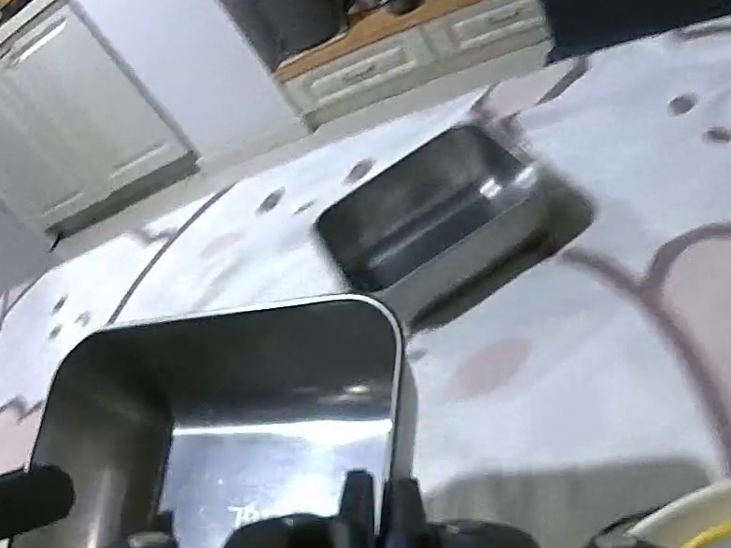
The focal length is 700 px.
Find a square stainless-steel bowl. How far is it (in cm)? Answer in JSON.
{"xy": [447, 212], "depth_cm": 47.4}
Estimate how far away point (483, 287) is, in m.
0.420
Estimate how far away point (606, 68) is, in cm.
49.4
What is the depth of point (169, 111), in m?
2.307
